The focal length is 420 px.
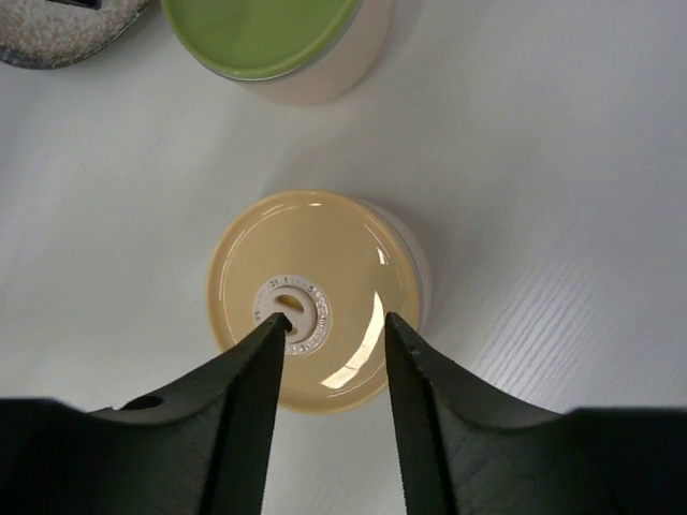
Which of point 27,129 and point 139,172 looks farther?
point 27,129

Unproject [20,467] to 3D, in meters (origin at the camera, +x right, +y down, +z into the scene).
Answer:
(-0.024, 0.015, 0.031)

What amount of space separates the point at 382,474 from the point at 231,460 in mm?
244

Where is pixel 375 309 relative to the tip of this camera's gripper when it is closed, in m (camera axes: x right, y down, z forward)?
(0.019, 0.003, 0.055)

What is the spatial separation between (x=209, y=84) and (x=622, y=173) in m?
0.27

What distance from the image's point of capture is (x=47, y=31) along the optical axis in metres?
0.32

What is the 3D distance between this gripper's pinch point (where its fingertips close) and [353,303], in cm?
5.9

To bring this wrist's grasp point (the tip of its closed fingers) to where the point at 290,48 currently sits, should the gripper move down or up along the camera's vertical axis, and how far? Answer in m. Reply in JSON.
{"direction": "up", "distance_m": 0.123}

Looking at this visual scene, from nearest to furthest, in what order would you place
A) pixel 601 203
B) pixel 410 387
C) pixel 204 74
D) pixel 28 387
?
pixel 410 387, pixel 601 203, pixel 204 74, pixel 28 387

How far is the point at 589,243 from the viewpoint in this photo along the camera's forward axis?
23.3 cm

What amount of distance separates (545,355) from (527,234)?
2.84 inches

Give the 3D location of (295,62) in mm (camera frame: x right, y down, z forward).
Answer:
(-23, -97, 204)

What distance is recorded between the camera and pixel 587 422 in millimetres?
34

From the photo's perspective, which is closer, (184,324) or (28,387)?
(184,324)

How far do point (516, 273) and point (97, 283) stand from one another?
319 millimetres

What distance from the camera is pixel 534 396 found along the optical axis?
25.0 centimetres

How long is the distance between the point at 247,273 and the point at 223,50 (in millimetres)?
114

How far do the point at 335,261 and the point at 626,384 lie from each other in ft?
0.59

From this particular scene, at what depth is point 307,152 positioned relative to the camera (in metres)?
0.28

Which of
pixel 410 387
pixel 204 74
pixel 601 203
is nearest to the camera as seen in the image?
pixel 410 387

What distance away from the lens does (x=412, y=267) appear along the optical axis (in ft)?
0.65

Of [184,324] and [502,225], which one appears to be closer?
[502,225]

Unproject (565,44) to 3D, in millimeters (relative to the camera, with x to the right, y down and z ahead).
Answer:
(121, -118, 227)

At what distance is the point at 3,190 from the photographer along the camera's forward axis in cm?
36.5

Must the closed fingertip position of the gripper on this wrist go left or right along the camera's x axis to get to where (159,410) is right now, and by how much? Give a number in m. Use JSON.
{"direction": "left", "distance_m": 0.026}

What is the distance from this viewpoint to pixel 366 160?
0.874ft

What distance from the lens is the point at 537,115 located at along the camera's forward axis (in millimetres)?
235
